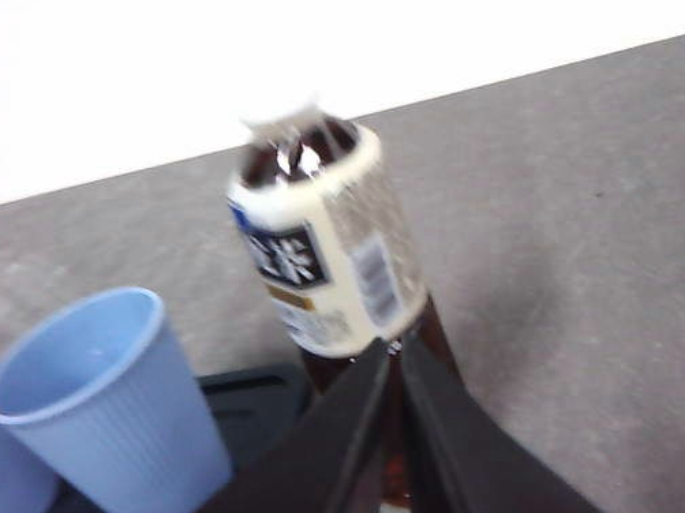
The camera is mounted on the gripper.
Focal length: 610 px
How far do I shift left or right to line up with the cup near <108, 409> in centimetres?
left: 11.8 cm
Along the gripper's pointing direction, would the cup near <108, 409> lie beyond a 20 cm advance?
no
Horizontal alignment with the dark bottle near <325, 258> requires moving which way, left or right?
left
depth of the dark bottle near <325, 258>
In centimetres, please.
22.3 cm
Along the gripper's own up/down axis, how far is the cup near <108, 409> from the gripper's pointing line in centimetres?
down: 9.8 cm
